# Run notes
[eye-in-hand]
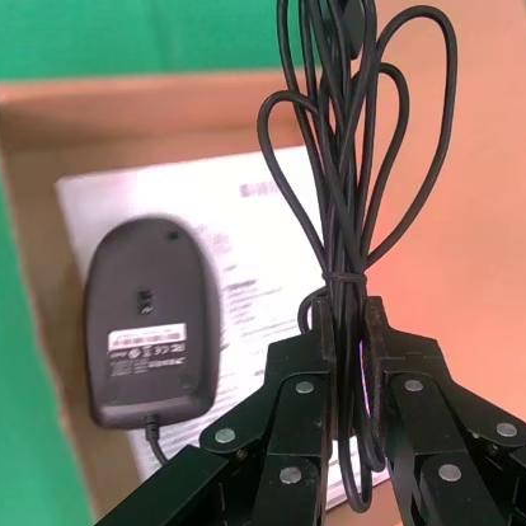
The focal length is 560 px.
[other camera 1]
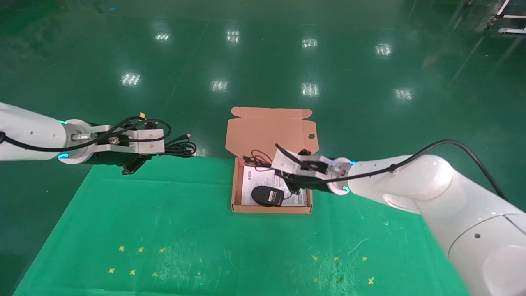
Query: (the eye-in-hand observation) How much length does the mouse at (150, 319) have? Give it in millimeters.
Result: A ruler laid along the mouse at (150, 319) would read about 109 millimetres.
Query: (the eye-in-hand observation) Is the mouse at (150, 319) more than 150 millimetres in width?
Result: No.
